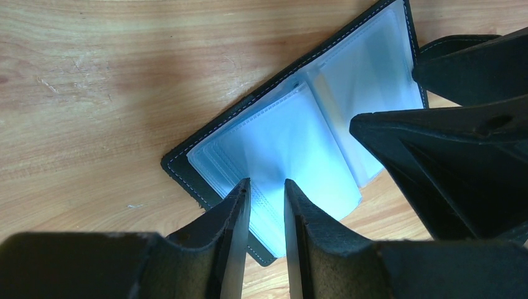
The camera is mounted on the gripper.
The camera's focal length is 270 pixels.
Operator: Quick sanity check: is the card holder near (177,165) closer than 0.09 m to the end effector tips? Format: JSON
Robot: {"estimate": true}
